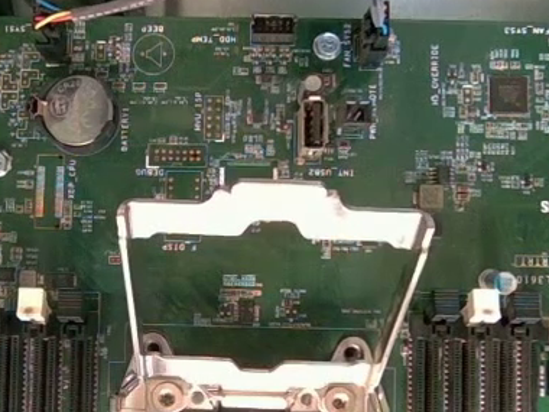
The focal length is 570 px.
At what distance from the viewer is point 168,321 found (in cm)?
15.7

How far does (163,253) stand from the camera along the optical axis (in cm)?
16.0

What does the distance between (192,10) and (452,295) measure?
0.117 m

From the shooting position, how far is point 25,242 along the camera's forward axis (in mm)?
157

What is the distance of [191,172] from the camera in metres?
0.164

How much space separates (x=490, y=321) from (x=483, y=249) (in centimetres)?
2.7

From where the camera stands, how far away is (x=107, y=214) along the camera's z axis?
160 millimetres

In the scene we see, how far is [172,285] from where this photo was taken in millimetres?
159

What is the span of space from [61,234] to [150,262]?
2.7cm

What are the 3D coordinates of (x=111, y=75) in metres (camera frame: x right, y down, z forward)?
(-0.047, -0.038, 0.167)

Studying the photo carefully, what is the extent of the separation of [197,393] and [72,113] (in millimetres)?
85

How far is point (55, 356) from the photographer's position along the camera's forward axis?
149mm

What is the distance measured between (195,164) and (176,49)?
0.034m

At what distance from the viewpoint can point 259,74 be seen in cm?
17.0

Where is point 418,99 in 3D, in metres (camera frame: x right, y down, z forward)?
(0.041, -0.030, 0.173)

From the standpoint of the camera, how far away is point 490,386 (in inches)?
6.16

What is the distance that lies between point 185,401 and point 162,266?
0.038m

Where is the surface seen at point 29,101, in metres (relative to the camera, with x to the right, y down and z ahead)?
(-0.070, -0.030, 0.161)
